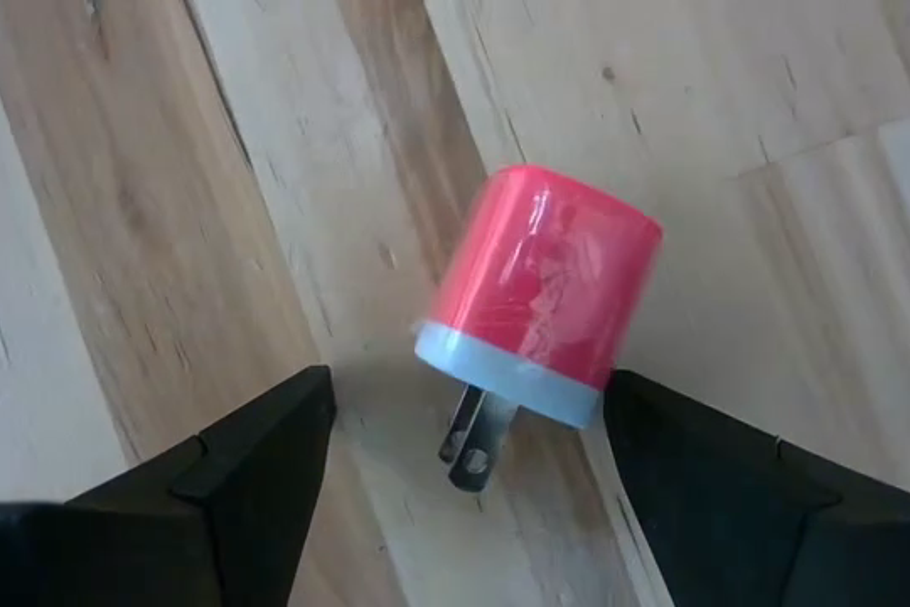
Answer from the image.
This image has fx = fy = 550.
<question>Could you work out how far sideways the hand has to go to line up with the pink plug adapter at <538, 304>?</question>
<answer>right by 0.006m</answer>
